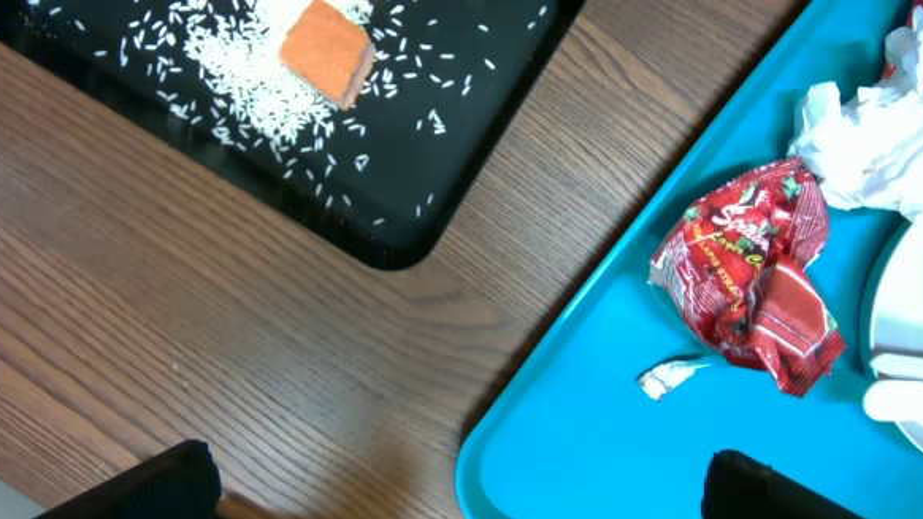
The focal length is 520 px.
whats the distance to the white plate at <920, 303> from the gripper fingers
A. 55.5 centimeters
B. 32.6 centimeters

B

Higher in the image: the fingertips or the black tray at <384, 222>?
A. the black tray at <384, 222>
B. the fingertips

A

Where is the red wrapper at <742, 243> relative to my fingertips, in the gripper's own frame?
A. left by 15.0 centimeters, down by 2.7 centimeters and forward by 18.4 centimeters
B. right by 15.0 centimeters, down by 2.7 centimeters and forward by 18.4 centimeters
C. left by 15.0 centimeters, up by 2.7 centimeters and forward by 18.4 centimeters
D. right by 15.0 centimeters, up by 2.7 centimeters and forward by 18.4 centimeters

B

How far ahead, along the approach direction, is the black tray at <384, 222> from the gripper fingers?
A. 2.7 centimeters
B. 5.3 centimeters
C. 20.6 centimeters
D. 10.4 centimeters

C

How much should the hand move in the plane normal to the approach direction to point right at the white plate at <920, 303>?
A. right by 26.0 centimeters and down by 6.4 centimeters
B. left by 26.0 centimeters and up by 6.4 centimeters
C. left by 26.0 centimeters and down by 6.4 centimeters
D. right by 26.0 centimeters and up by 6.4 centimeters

A

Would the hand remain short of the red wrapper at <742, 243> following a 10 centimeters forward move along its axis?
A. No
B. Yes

B

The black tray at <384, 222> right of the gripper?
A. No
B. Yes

A

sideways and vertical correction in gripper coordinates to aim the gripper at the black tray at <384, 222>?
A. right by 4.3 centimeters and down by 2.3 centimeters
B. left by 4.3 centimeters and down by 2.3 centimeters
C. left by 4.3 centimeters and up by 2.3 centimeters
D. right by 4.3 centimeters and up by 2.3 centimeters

B

